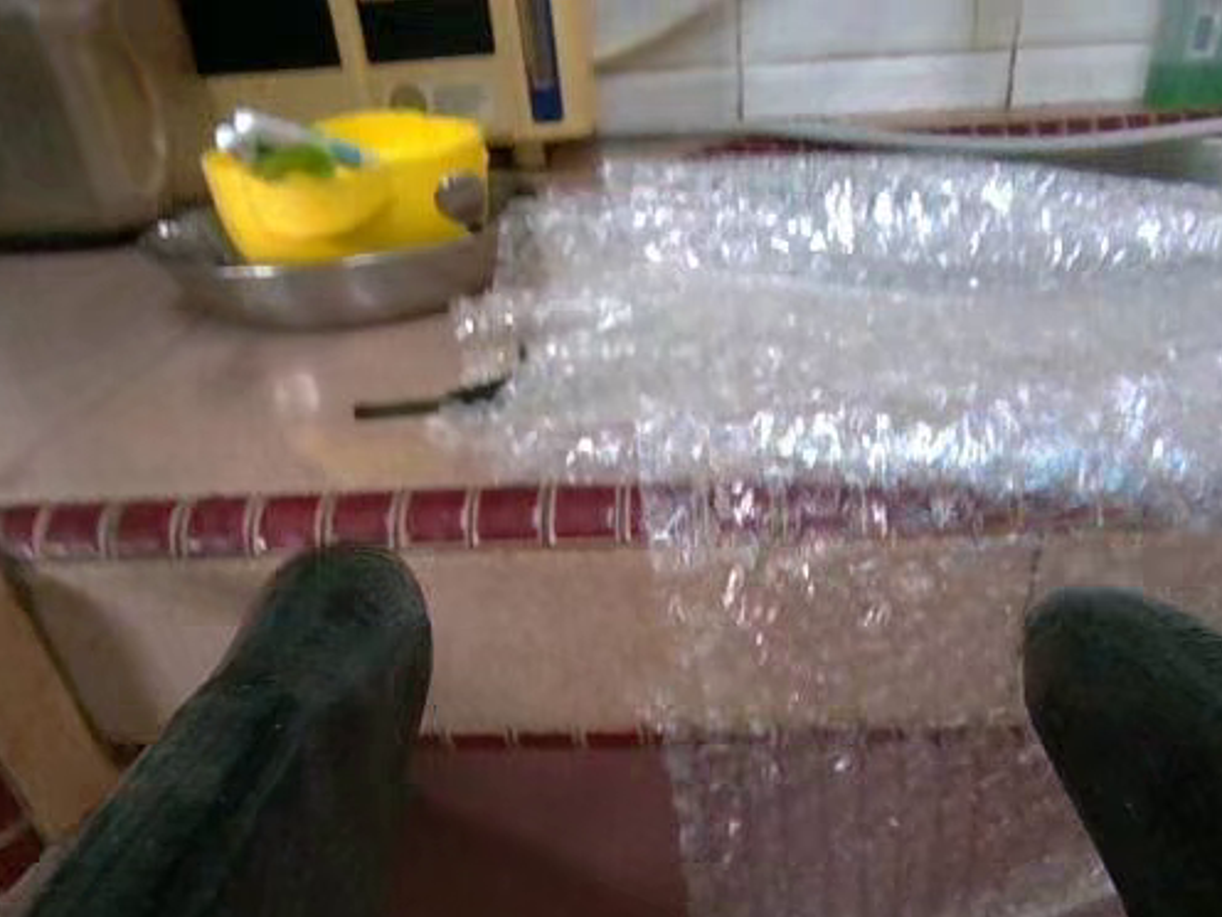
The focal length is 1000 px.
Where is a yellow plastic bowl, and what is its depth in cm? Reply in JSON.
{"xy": [360, 210], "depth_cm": 34.7}
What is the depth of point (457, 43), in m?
0.542
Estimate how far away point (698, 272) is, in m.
0.297
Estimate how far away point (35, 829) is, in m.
0.278
